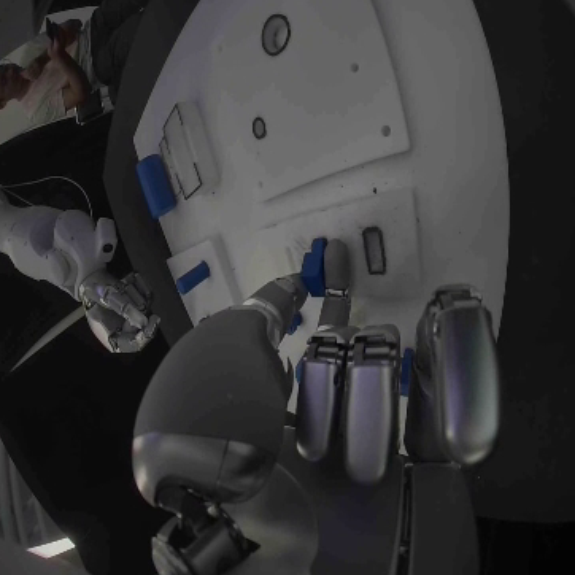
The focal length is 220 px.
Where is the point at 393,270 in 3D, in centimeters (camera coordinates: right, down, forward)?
(6.3, -0.9, 12.0)

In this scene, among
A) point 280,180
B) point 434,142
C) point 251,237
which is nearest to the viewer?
point 434,142

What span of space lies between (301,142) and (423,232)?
0.277 ft

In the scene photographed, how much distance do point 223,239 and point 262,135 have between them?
0.11 meters

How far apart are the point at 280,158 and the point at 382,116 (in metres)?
0.07

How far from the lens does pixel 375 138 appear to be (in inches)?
3.86

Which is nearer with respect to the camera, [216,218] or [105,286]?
[216,218]

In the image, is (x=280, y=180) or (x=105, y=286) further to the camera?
(x=105, y=286)

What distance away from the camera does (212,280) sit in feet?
0.79

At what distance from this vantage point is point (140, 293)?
295 mm

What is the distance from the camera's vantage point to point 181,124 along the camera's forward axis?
161 millimetres

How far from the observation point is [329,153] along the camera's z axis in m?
0.12

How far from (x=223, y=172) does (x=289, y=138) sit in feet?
0.27

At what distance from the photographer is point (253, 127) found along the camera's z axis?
0.14 metres

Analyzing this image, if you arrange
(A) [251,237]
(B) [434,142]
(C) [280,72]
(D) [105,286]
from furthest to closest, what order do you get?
(D) [105,286] → (A) [251,237] → (C) [280,72] → (B) [434,142]

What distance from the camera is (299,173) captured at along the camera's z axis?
0.436 ft

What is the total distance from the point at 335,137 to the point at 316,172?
22 mm

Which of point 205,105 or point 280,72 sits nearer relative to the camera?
point 280,72

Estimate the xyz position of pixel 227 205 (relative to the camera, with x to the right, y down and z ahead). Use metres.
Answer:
(-0.056, -0.063, 0.197)

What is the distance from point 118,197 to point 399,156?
60.6 centimetres

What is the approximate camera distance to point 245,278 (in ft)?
0.73

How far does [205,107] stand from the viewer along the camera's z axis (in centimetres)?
16.5

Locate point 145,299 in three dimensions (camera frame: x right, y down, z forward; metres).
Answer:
(-0.222, 0.012, 0.295)
